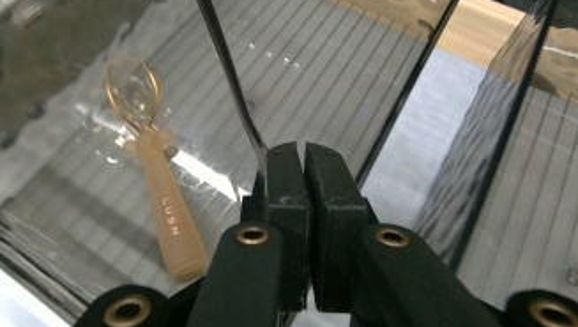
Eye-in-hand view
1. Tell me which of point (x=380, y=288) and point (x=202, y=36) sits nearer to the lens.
point (x=380, y=288)
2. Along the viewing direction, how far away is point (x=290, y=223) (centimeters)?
approx. 7.8 centimetres
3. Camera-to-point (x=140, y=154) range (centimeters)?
approx. 19.7 centimetres
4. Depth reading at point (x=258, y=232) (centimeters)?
approx. 7.3 centimetres
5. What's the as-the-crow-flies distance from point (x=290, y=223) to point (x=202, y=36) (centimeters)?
approx. 20.5 centimetres
